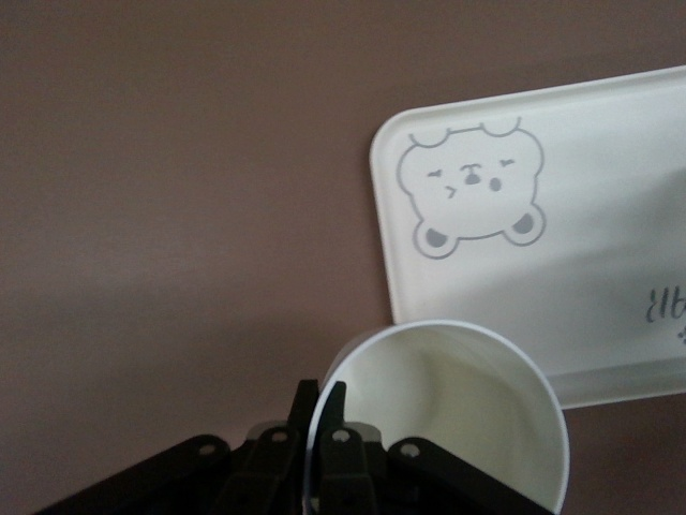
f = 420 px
1. Looking at this photo, is point (249, 458) or point (24, 284) farther from where the picture was taken?
point (24, 284)
2. What's the z-distance of point (558, 42) from the camera? Write numbers in words.
twenty-nine centimetres
3. How far is point (501, 445) from me, looking through this camera? Write numbers in words.
eighteen centimetres
